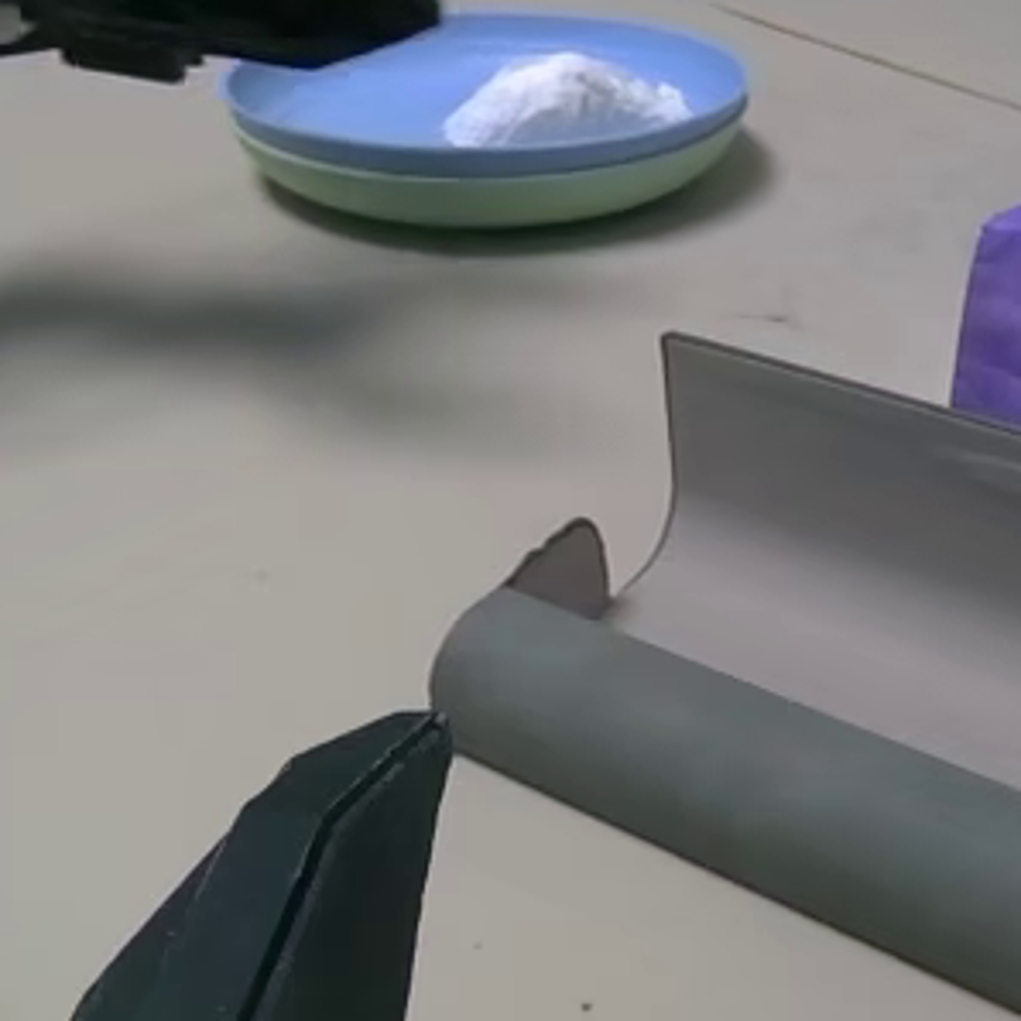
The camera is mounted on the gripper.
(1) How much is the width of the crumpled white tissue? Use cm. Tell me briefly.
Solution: Close to 3.0 cm.
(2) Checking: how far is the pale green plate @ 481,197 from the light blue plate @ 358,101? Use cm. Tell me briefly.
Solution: Best guess: 14.3 cm.
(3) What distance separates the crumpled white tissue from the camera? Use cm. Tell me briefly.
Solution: That's 44.3 cm.
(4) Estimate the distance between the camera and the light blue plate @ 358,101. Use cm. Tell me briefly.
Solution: About 54.0 cm from the camera.
